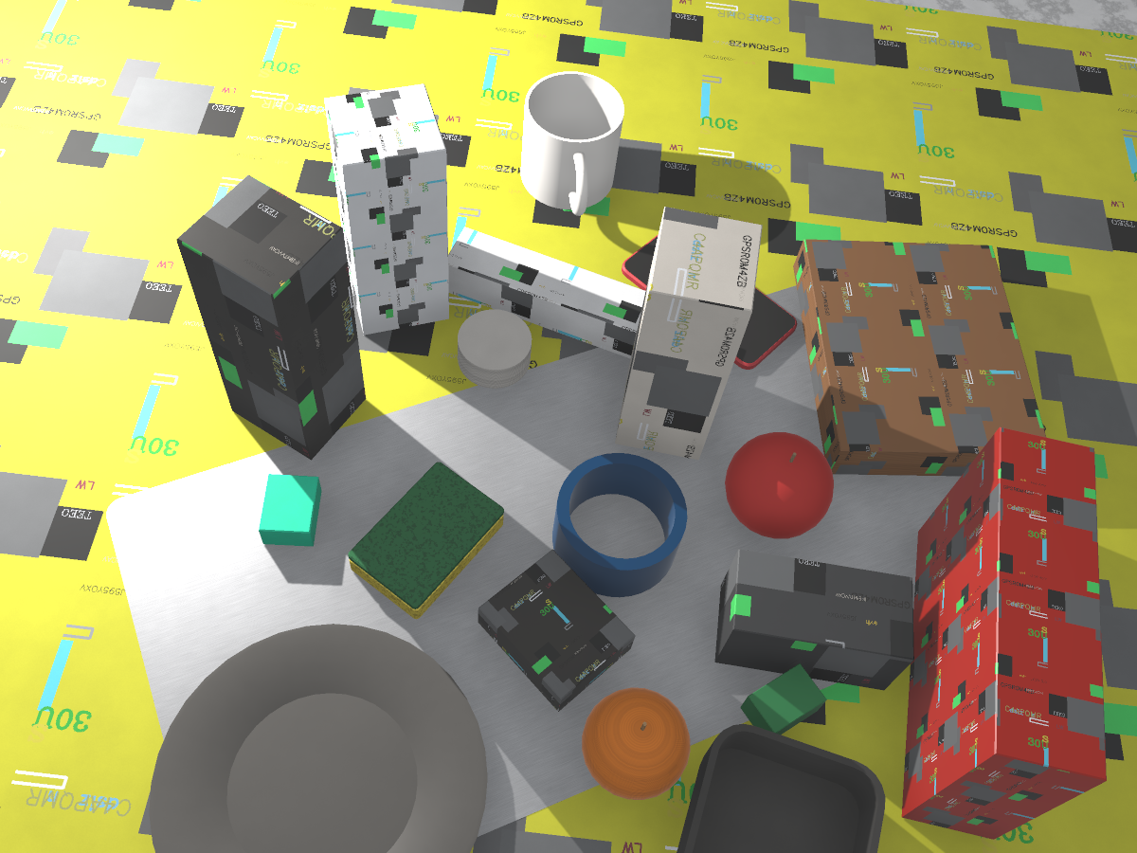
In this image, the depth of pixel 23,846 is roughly 27.8 in.
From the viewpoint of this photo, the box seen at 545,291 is 36.1 in away.
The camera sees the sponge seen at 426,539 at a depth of 31.8 in.
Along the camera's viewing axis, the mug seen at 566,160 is 37.9 in out.
